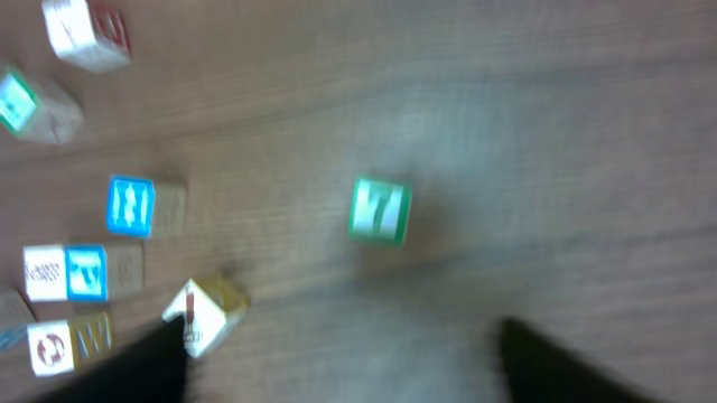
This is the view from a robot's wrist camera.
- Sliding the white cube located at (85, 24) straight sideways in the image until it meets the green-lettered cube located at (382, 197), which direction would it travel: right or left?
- Right.
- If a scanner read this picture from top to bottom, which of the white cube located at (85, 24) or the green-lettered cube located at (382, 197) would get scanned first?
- The white cube.
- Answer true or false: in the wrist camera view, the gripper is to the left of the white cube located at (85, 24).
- False.
